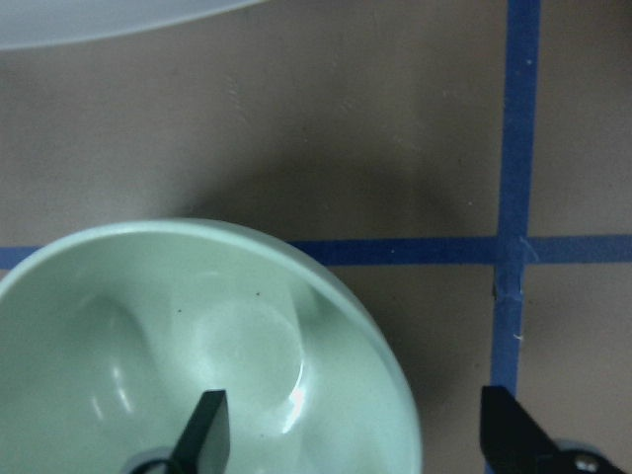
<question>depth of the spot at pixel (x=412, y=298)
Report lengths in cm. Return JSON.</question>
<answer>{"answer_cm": 17.0}</answer>
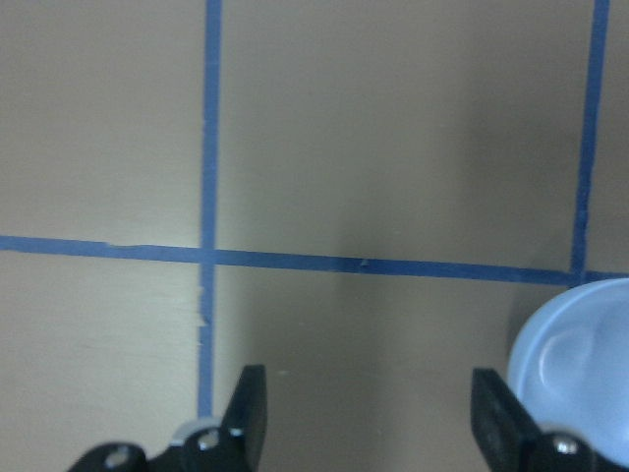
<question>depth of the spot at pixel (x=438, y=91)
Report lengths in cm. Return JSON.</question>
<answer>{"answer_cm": 29.5}</answer>
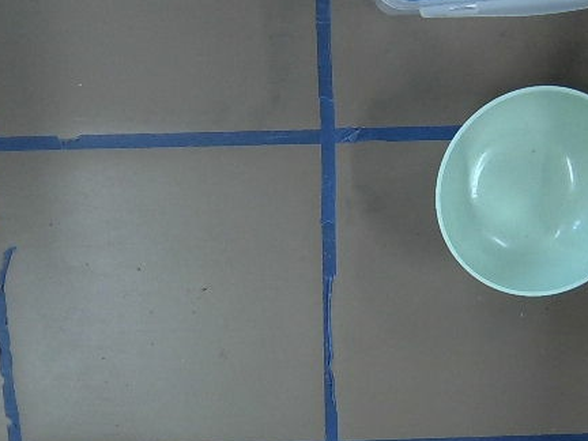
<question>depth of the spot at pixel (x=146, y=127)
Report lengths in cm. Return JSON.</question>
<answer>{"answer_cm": 46.1}</answer>
